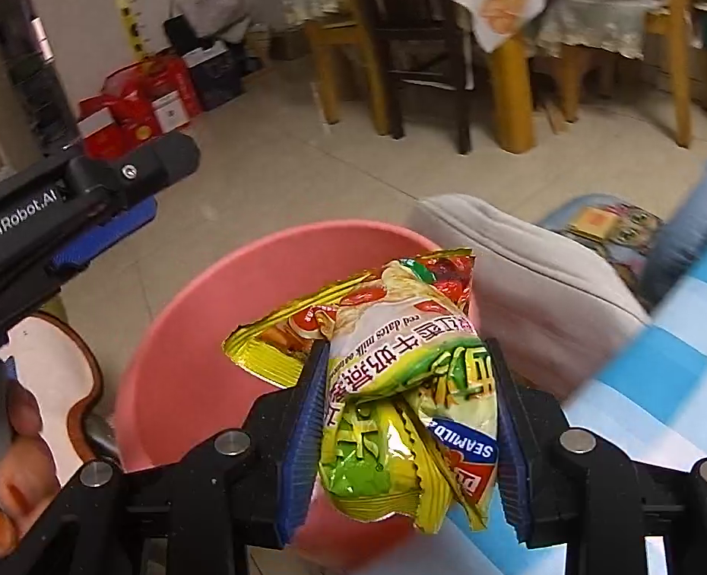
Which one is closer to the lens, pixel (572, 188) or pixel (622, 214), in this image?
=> pixel (622, 214)
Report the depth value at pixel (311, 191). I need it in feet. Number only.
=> 4.9
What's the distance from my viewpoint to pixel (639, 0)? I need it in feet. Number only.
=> 3.0
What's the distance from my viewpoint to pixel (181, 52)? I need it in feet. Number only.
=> 8.7
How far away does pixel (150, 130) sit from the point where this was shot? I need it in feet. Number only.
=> 8.4
